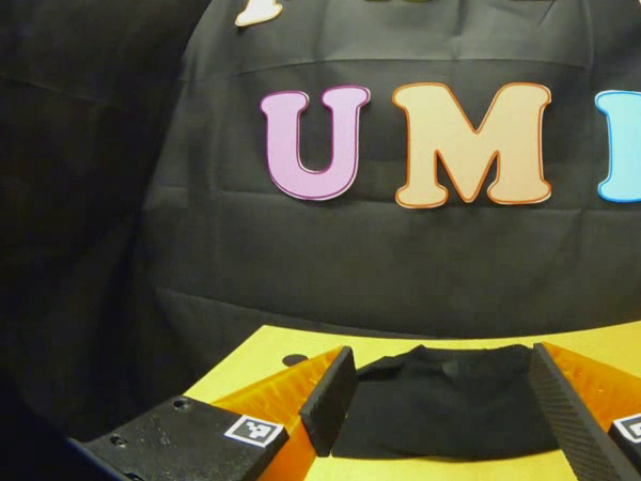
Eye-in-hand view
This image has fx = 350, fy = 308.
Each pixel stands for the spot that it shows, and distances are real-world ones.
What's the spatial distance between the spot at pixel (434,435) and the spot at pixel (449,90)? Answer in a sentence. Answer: Going straight from the spot at pixel (434,435) to the spot at pixel (449,90) covers 28.2 inches.
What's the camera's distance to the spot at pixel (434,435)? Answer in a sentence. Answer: The camera sees the spot at pixel (434,435) at a depth of 13.5 inches.
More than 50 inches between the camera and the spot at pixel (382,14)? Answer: No.
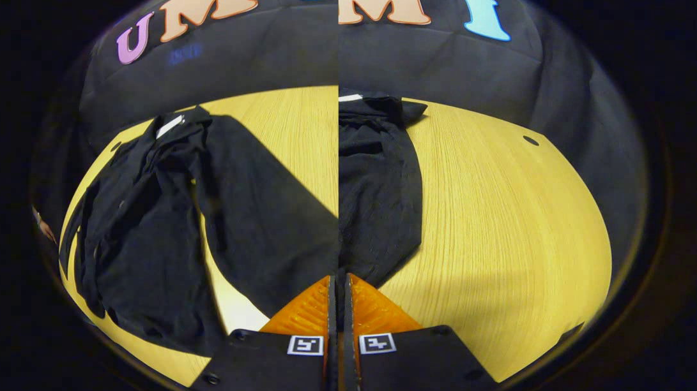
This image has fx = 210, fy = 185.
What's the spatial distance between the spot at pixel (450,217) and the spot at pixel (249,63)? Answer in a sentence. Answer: Going straight from the spot at pixel (450,217) to the spot at pixel (249,63) covers 33.2 inches.
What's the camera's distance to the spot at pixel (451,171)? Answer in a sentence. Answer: The camera sees the spot at pixel (451,171) at a depth of 12.0 inches.
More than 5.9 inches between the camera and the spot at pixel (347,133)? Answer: Yes.
